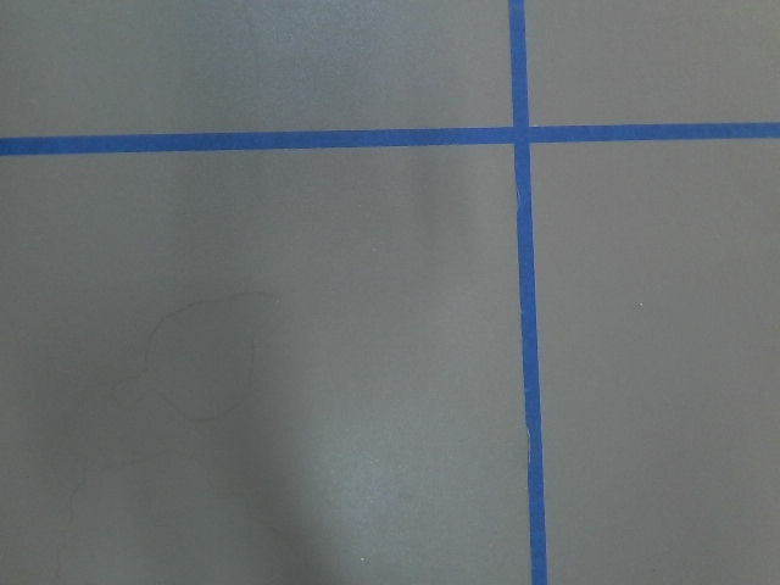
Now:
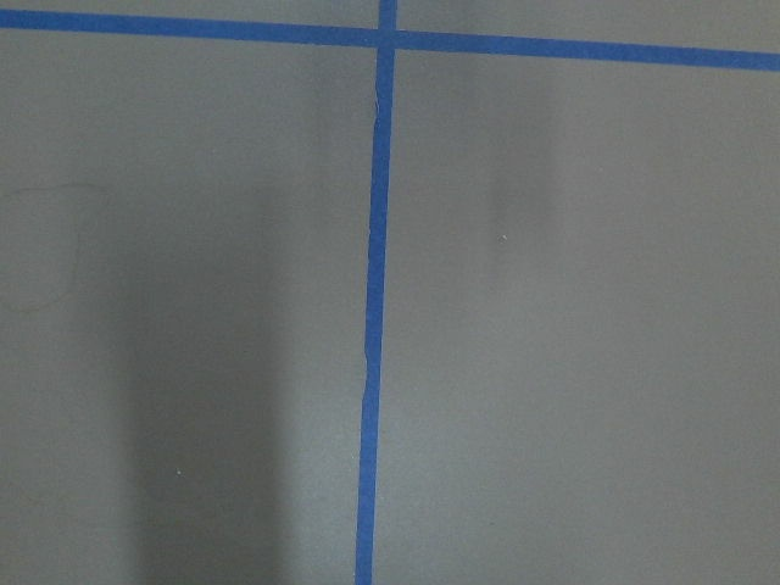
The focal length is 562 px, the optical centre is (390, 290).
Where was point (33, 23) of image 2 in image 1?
[196, 145]
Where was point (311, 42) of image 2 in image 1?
[455, 143]
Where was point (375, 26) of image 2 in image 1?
[511, 124]
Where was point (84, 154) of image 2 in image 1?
[253, 264]
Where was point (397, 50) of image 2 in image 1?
[532, 144]
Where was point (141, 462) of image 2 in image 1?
[326, 554]
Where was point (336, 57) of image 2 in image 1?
[479, 155]
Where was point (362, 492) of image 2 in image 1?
[534, 557]
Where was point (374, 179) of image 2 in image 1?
[521, 263]
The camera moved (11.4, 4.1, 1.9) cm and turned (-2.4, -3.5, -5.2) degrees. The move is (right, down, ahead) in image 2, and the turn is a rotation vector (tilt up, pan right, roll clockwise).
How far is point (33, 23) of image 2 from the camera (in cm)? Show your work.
Same point in image 1: (196, 145)
Lens distortion: small
Corrected for the turn = (196, 145) rotated by (2.4, 3.5, 5.2) degrees = (246, 107)
Shift in x = 246 − 33 = 213 px
Pixels from centre = 246 − 390 = -144 px
Depth = (focal length × move right − pixels from centre × move ahead) ÷ shift = (562 × 11.4 − (-144) × 1.9) ÷ 213 = (6406.8 − (-273.6)) ÷ 213 = 6680.4 ÷ 213 = 31.4 cm
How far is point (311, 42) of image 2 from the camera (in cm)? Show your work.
Same point in image 1: (455, 143)
Lens distortion: small
Corrected for the turn = (455, 143) rotated by (2.4, 3.5, 5.2) degrees = (506, 124)
Shift in x = 506 − 311 = 195 px
Pixels from centre = 506 − 390 = 116 px
Depth = (focal length × move right − pixels from centre × move ahead) ÷ shift = (562 × 11.4 − 116 × 1.9) ÷ 195 = (6406.8 − 220.4) ÷ 195 = 6186.4 ÷ 195 = 31.7 cm
